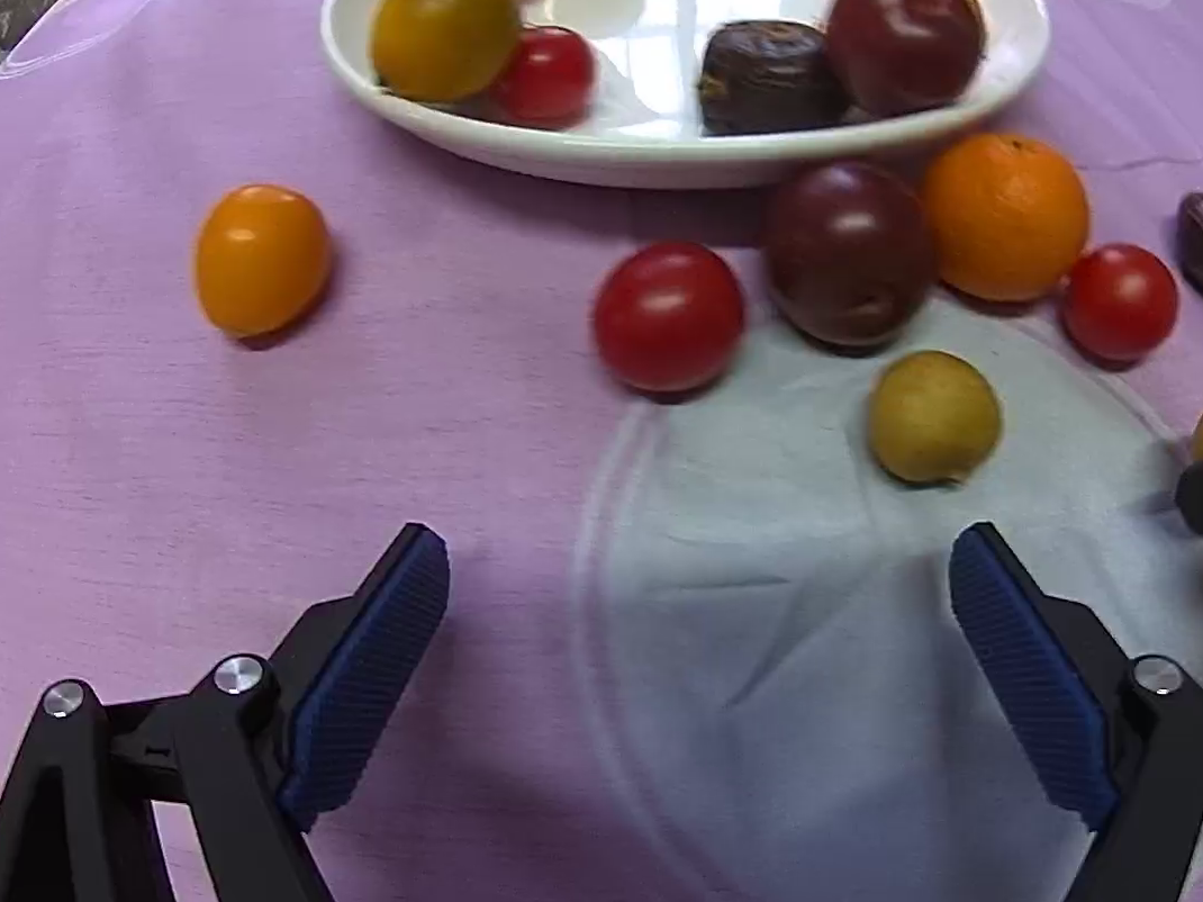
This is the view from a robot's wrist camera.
Q1. How wide should I open the fingers to get around the red cherry tomato at <672, 306>? Report lengths in cm. Tell me briefly.
A1. Probably around 3.0 centimetres.

Q2. Please give distance of the red cherry tomato at <672, 306> from the yellow-green round fruit at <934, 413>. Report lengths in cm. Answer in a sentence.
A2. That's roughly 5.5 centimetres.

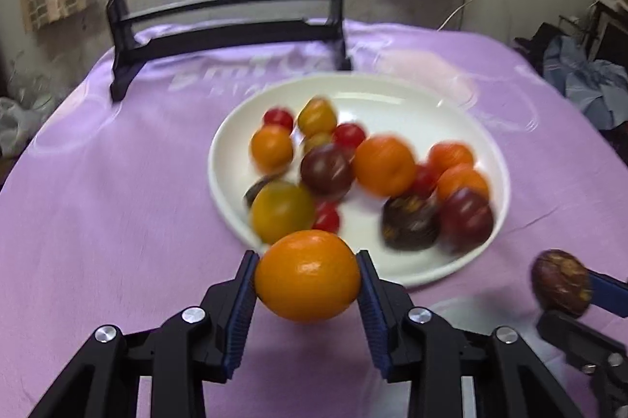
Q3. How wide should I open the fingers to get around the orange tomato at <383, 163>? Report lengths in cm. Tell me briefly.
A3. Probably around 4.3 centimetres.

Q4. Please give distance of the white plate at <389, 106> from the orange tomato at <383, 163>. Report lengths in cm. Answer in a sentence.
A4. That's roughly 15.4 centimetres.

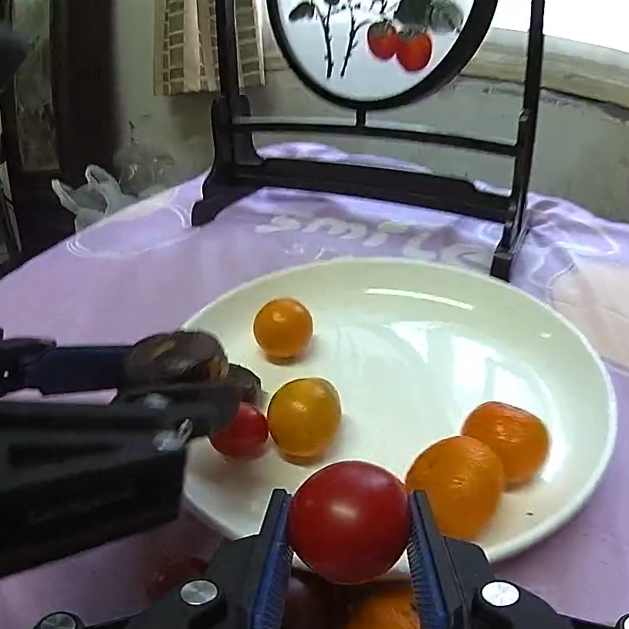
Q5. How wide should I open the fingers to get around the tomato at <350, 511>? Report lengths in cm. Tell me briefly.
A5. Probably around 2.8 centimetres.

Q6. Please give distance of the white plate at <414, 343> from the tomato at <350, 511>. Report lengths in cm. Answer in a sentence.
A6. That's roughly 21.9 centimetres.

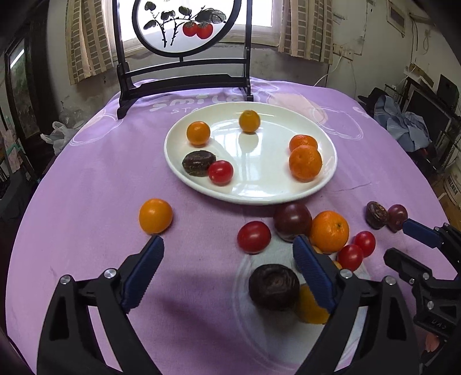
Q7. How wide should I open the fingers to get around the red tomato at <253, 237>? Report lengths in cm. Tell me briefly.
A7. Probably around 3.1 centimetres.

Q8. Please give distance of the red tomato at <253, 237> from the small orange fruit at <304, 161>. Report lengths in cm. Answer in a sentence.
A8. That's roughly 11.2 centimetres.

